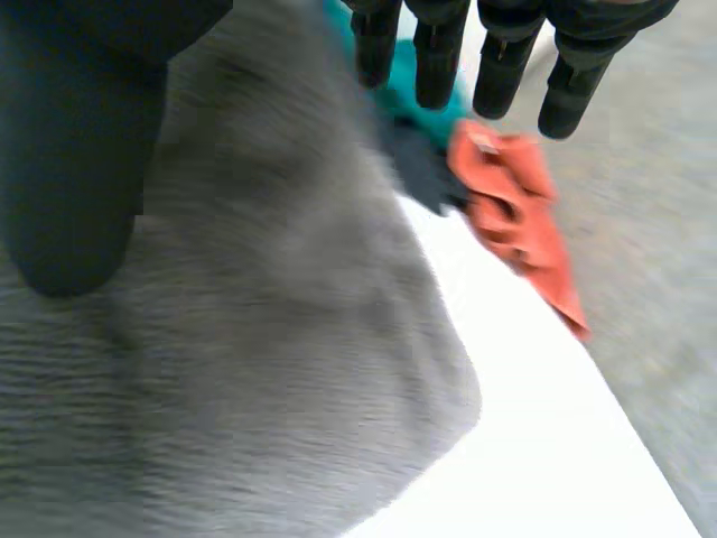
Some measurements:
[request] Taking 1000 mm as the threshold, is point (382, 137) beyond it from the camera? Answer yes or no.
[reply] No.
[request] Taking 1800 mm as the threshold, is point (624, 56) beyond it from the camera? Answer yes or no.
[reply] No.
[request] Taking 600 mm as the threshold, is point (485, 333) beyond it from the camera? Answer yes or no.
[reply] No.
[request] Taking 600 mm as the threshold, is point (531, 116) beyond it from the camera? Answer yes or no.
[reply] Yes.
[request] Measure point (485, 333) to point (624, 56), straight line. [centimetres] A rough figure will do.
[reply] About 65 cm.
